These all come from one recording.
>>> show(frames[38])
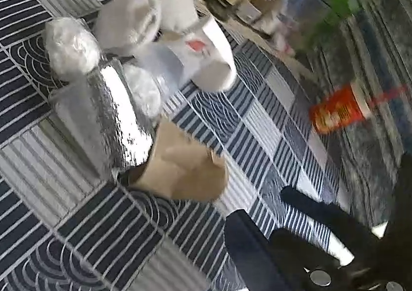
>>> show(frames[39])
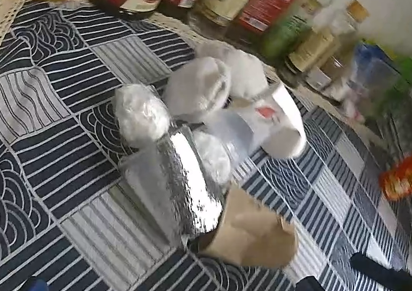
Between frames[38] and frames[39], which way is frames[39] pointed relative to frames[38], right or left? Left.
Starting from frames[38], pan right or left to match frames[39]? Left.
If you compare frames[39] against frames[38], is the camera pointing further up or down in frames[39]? Up.
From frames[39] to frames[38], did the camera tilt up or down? Down.
